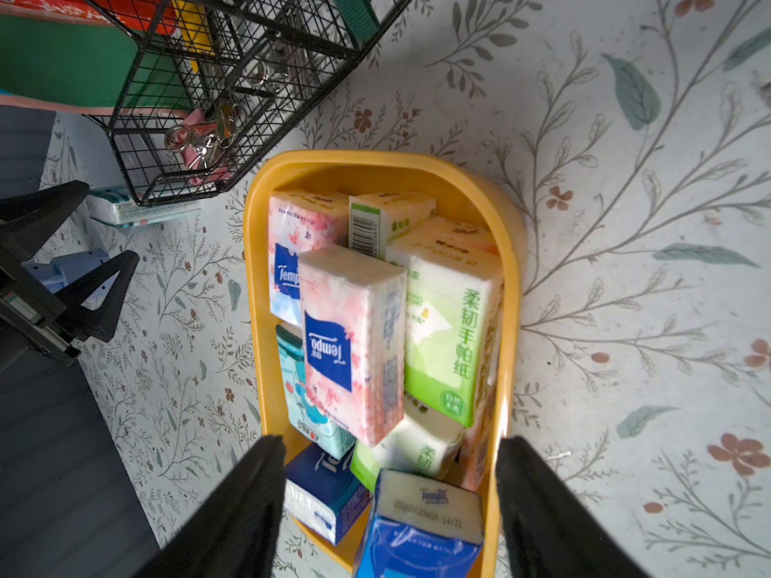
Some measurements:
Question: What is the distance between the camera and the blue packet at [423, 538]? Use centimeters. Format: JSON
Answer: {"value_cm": 16.7}

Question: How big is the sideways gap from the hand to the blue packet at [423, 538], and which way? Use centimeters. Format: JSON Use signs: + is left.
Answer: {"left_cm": -1.2}

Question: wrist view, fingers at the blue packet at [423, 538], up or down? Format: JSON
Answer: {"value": "down"}

